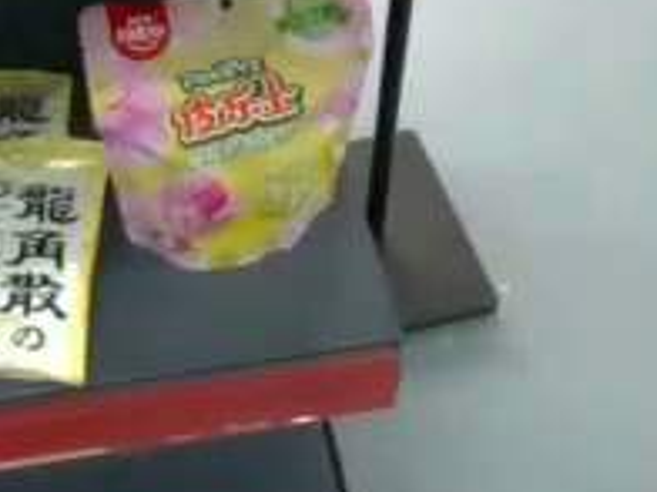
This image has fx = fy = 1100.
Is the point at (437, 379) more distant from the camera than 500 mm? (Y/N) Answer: Y
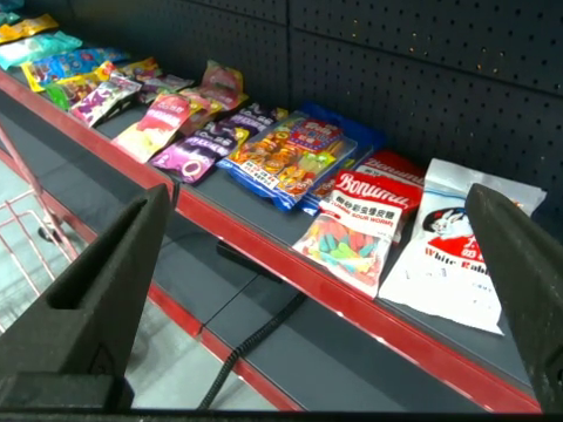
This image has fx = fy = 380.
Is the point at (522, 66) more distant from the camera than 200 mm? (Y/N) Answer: Y
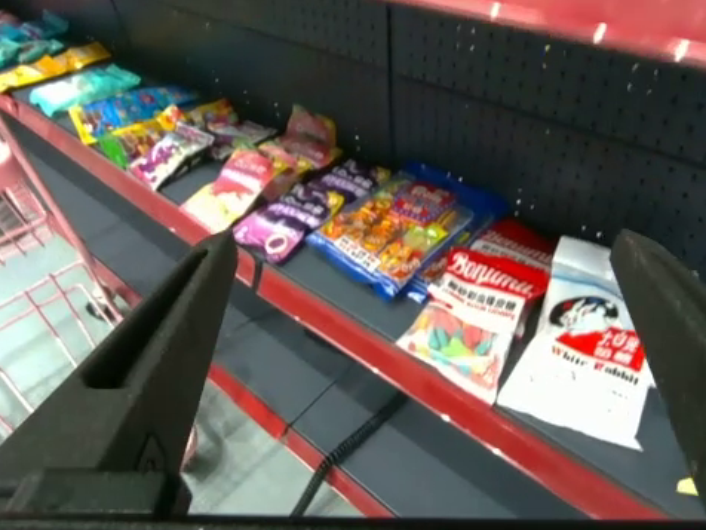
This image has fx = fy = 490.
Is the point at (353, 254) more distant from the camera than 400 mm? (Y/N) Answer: Y
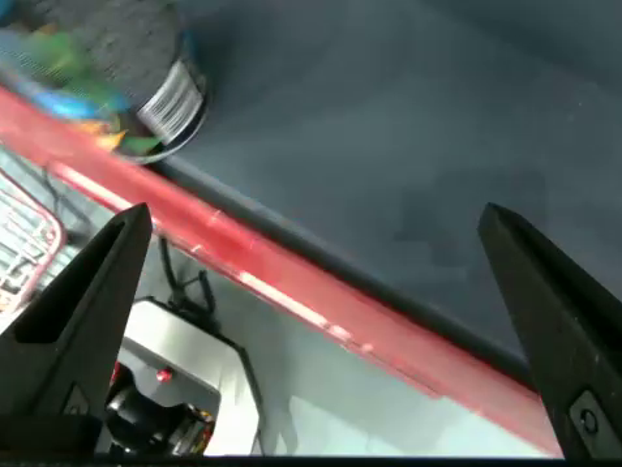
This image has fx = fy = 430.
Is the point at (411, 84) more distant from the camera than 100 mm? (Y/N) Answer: Y
